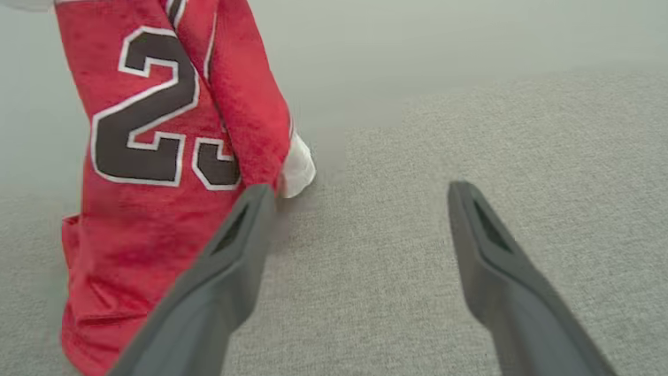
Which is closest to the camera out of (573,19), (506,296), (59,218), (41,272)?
(506,296)

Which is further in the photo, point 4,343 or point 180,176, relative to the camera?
point 4,343

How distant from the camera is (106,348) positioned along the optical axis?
0.753 feet

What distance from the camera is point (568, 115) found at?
367 millimetres

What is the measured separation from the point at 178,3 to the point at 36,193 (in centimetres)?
32.6

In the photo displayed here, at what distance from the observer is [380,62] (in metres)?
0.737

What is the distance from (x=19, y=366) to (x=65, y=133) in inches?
25.42

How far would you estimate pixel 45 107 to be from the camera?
2.484 feet

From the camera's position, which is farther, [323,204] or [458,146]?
[458,146]

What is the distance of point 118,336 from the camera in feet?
0.756

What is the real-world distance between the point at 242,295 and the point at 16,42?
2.697 ft

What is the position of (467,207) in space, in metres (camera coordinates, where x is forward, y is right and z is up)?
(0.096, 0.029, -0.004)

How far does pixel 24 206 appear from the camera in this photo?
411mm

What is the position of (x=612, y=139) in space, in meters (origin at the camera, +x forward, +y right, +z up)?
(0.326, 0.214, 0.037)

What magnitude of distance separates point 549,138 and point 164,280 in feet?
0.966

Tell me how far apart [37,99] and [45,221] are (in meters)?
0.489

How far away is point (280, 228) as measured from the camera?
305mm

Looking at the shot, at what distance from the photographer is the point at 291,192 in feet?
1.081

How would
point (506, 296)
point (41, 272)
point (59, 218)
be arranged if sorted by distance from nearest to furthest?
point (506, 296)
point (41, 272)
point (59, 218)

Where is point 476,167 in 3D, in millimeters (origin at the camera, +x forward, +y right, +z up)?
(325, 107, 15)

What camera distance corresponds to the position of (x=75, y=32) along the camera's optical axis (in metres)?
0.208

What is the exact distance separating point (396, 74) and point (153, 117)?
0.589 m

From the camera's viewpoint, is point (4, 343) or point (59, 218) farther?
point (59, 218)
